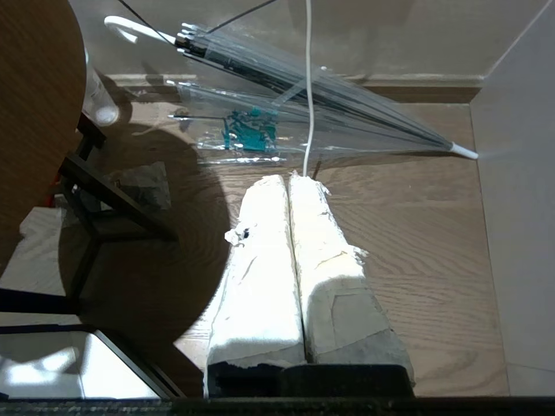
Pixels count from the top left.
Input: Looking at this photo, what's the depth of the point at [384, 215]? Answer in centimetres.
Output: 75.4
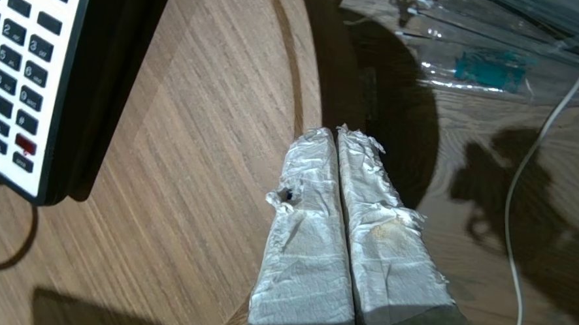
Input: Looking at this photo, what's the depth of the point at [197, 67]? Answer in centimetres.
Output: 24.7
